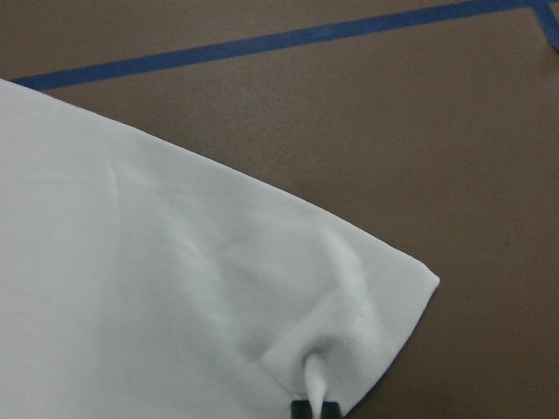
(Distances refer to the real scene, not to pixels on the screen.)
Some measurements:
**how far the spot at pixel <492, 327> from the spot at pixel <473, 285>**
It comes to 0.018 metres.

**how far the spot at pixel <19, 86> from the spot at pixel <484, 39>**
It comes to 0.243 metres.

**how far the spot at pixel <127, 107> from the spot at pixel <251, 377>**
It comes to 0.141 metres.

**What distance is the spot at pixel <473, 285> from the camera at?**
0.170 metres.

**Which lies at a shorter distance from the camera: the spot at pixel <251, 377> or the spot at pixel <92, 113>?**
The spot at pixel <251, 377>, by the look of it.

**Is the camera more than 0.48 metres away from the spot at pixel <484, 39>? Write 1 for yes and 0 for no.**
0

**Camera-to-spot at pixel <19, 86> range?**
Maybe 0.208 metres.

